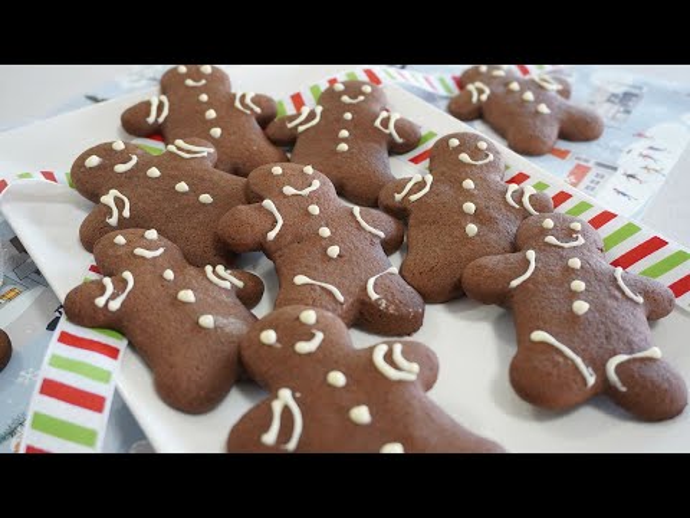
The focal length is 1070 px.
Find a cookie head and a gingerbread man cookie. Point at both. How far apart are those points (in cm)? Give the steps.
Cookie head: pixel (293, 344), depth ≈ 33.4 cm
Gingerbread man cookie: pixel (342, 393), depth ≈ 32.4 cm
Gap across the image ≈ 2.1 cm
Depth gap = 33.4 − 32.4 = 1.0 cm
Total distance = √(gap across the image² + depth gap²) = √(2.1² + 1.0²) = 2.3 cm
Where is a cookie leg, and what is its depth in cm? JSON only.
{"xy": [548, 377], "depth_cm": 33.3}
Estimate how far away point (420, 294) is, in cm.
37.7
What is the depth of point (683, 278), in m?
0.376
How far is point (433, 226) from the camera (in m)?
0.394
